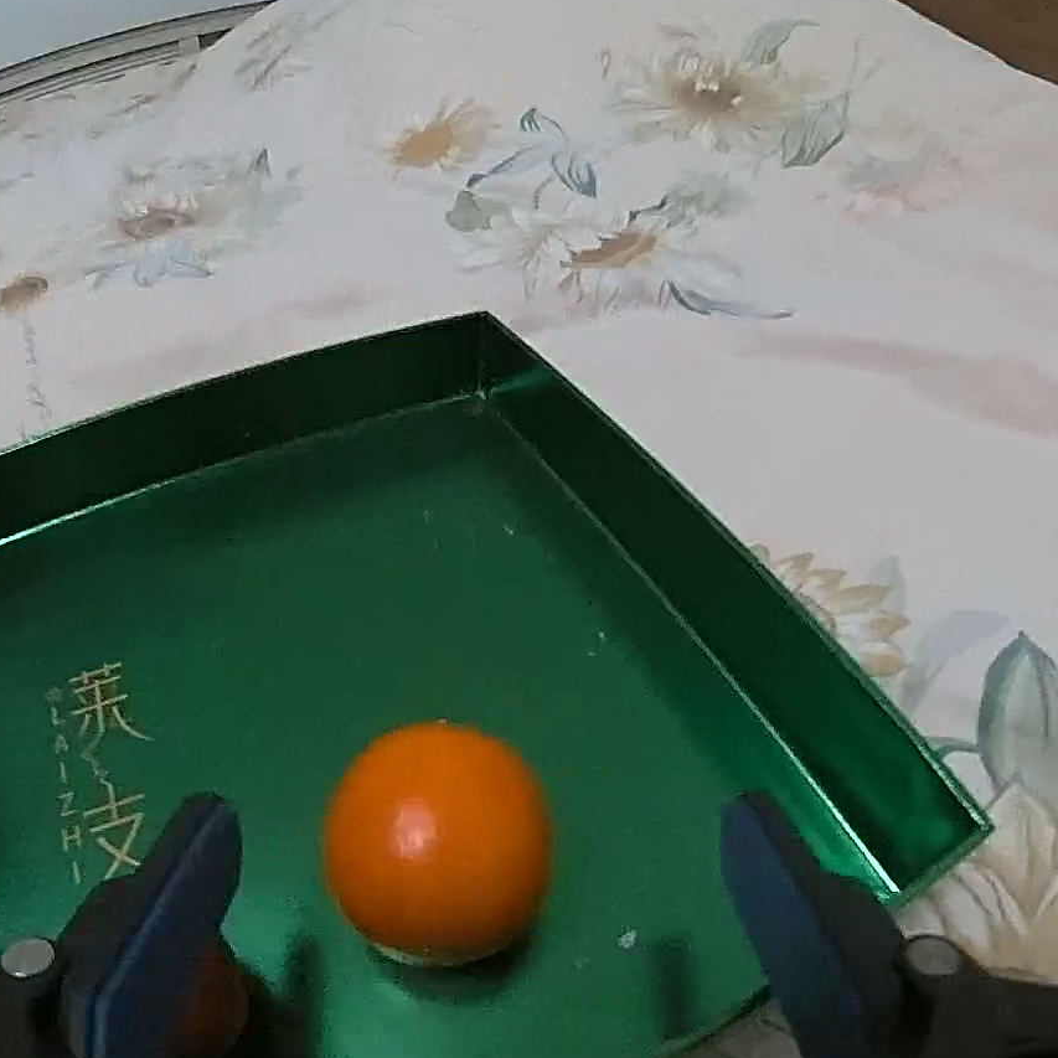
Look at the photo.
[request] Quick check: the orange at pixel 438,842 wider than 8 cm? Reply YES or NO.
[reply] NO
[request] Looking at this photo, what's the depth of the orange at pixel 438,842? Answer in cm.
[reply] 11.4 cm
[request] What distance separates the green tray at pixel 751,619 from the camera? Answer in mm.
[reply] 165 mm
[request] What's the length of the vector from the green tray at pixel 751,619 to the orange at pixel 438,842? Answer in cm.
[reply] 9.1 cm
